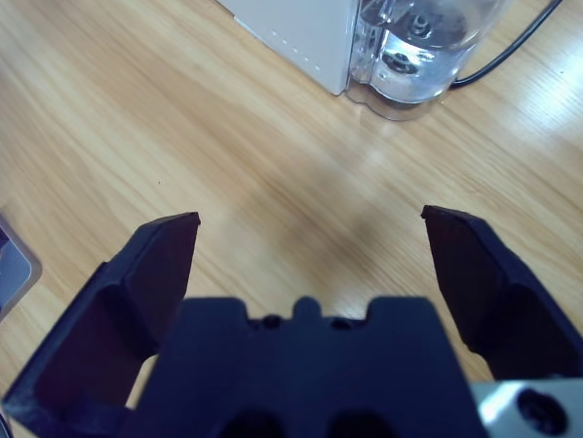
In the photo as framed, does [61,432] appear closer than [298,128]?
Yes

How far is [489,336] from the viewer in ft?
0.25

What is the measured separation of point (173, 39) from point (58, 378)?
303mm

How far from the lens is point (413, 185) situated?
0.23 meters

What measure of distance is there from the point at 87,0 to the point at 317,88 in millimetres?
254

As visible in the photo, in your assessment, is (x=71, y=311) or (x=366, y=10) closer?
(x=71, y=311)

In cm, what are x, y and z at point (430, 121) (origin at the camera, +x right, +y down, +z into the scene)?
(11.6, -8.1, 23.9)

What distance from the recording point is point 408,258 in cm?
21.8

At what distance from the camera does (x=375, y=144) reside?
0.785 feet

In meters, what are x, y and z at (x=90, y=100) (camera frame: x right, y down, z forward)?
(-0.182, -0.107, 0.272)

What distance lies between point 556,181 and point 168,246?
282 millimetres

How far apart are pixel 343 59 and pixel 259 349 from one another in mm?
213

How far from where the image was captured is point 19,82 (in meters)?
0.28

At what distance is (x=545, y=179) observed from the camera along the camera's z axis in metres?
0.22

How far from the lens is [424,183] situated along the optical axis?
229 millimetres

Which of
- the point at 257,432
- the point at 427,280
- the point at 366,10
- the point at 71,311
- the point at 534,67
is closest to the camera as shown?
the point at 257,432

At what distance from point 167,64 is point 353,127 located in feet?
0.59

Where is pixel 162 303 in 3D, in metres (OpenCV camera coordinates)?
(-0.039, 0.026, 0.089)

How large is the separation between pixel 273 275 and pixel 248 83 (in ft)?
0.56

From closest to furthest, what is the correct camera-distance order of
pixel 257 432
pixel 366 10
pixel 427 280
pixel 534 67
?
pixel 257 432, pixel 366 10, pixel 427 280, pixel 534 67

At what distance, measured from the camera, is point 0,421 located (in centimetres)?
21.8

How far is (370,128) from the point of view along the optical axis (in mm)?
242

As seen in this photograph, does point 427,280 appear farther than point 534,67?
No
